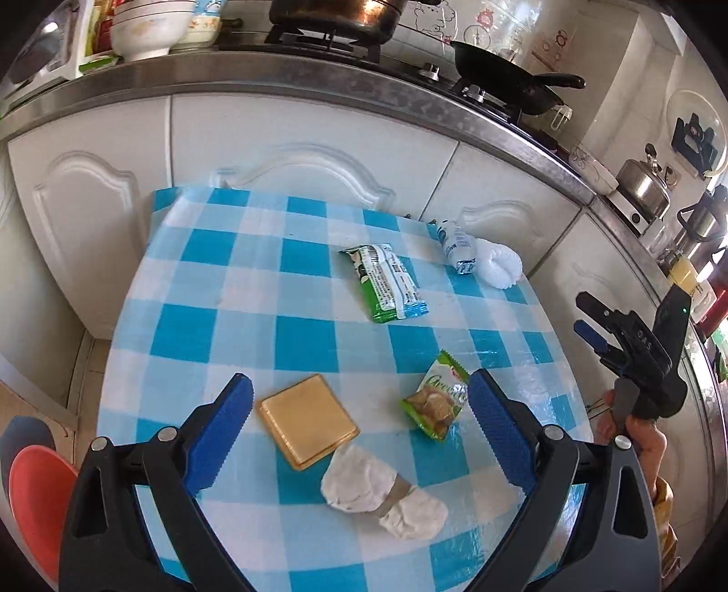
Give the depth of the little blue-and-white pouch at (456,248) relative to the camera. 0.376 m
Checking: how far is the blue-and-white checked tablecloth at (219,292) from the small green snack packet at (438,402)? 0.228 m
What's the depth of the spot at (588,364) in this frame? 0.470 m
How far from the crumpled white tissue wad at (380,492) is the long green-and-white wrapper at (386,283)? 0.215 m
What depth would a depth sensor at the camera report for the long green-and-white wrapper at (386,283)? 0.310 m
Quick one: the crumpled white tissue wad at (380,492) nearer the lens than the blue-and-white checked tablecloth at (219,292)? Yep
